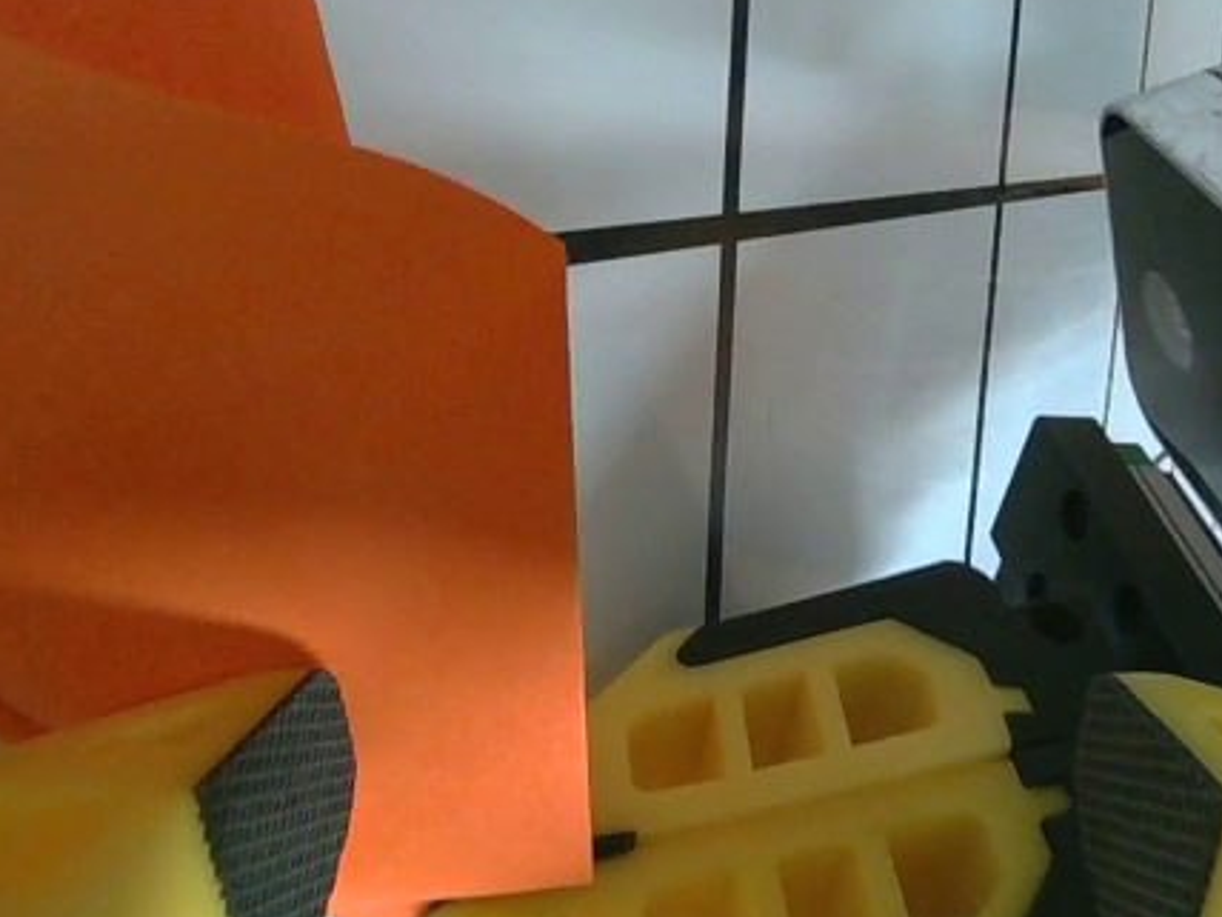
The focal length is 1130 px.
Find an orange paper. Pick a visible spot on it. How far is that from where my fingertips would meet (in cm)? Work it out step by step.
Where the fingertips would meet: at (714, 723), depth ≈ 9.4 cm
Orange paper: at (178, 392), depth ≈ 8.1 cm
Forward = object depth - fingertip depth = 8.1 - 9.4 = -1.3 cm
Right of the fingertips ≈ -3.9 cm
Down from the fingertips ≈ -2.8 cm
Distance = sqrt(forward^2 + right^2 + down^2) = sqrt((-1.3)^2 + (-3.9)^2 + (-2.8)^2) = 5.0 cm
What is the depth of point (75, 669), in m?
0.081
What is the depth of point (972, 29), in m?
0.211
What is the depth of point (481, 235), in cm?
9.2
